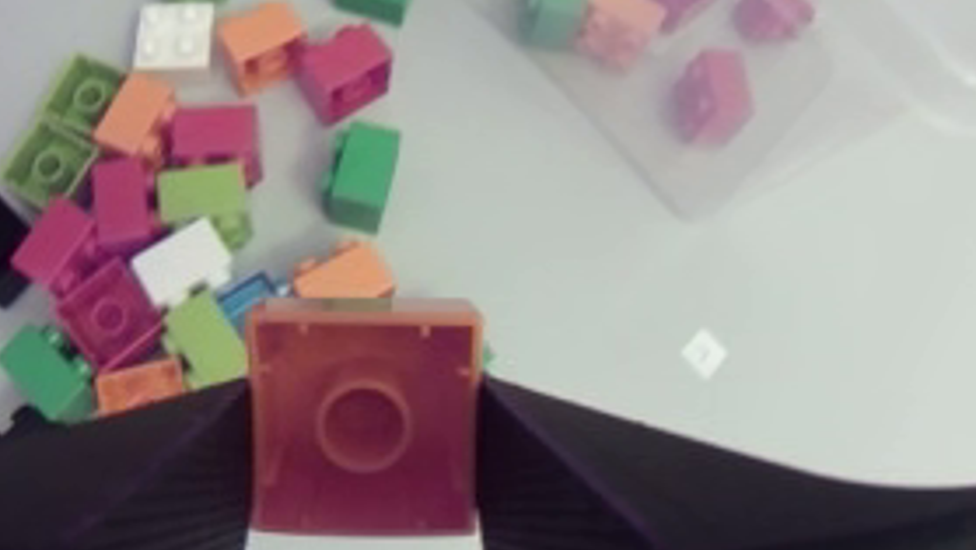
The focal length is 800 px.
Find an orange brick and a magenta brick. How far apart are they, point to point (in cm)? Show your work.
Orange brick: pixel (260, 36), depth ≈ 30.7 cm
Magenta brick: pixel (215, 127), depth ≈ 29.0 cm
Difference in the image plane ≈ 4.0 cm
Depth difference = 30.7 - 29.0 = 1.7 cm
Straight-line distance = √(difference in the image plane² + depth difference²) = √(4.0² + 1.7²) = 4.3 cm
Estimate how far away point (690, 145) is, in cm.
27.7
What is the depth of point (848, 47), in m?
0.180
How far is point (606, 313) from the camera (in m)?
0.303
